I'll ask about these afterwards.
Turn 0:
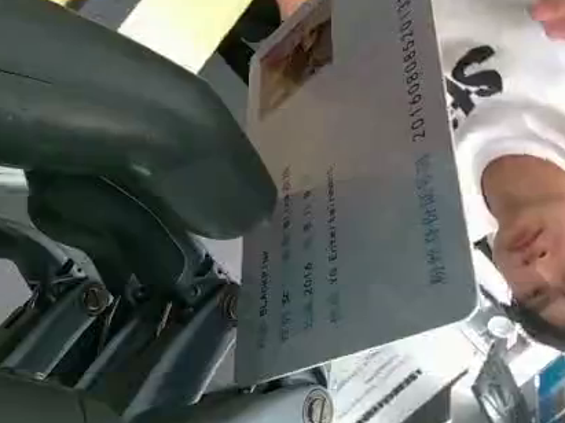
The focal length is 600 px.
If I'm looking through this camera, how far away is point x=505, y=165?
I'd say 853 mm.
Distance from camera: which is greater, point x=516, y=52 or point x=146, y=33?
The farther one is point x=516, y=52.
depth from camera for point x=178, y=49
Close to 614 mm.
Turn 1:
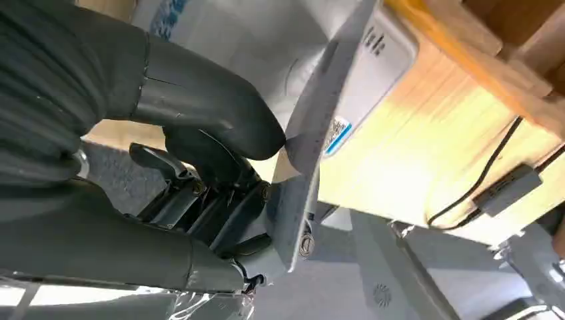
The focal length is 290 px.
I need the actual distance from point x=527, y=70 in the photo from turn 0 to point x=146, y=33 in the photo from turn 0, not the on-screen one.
535 mm
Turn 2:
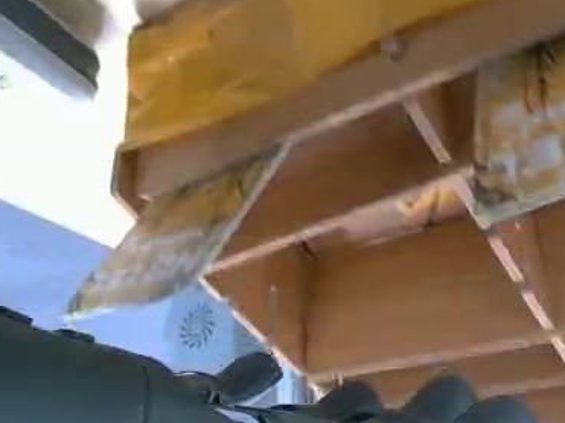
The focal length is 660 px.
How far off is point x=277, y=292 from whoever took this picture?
It's roughly 257 mm from the lens.
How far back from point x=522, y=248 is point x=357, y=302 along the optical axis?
It's 63 mm farther away.
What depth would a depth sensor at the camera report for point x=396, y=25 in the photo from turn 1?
It's roughly 139 mm from the lens.
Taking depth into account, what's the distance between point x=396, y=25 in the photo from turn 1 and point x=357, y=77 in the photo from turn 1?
approx 30 mm
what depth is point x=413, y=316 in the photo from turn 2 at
Estimated at 239 mm.
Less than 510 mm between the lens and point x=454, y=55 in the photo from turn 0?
No.
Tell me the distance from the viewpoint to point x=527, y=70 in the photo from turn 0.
About 831 mm from the camera.
